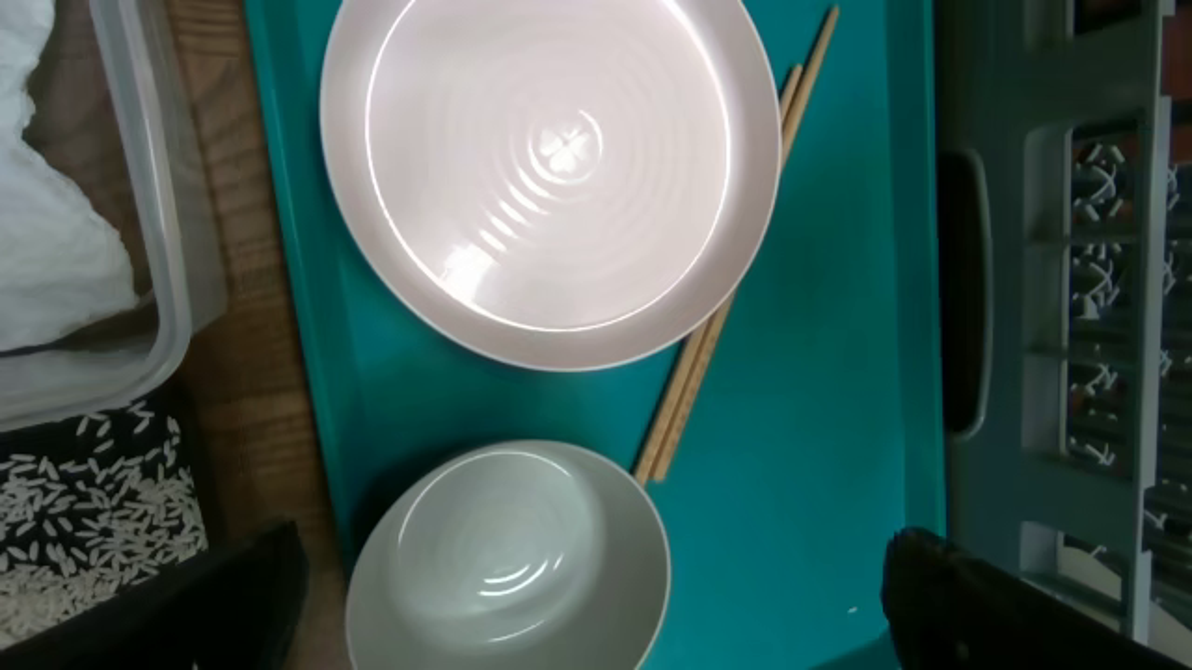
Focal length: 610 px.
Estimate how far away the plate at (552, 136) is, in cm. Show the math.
Actual span ≈ 18.4 cm
Opposite edges: (332, 185), (775, 185)
Span in the image = 775 − 332 = 443 px
Distance from the camera = focal length × actual span ÷ span in the image = 610 × 18.4 ÷ 443 = 25.3 cm
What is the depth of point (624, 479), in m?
0.25
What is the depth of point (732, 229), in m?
0.28
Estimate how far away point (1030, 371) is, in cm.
29.5
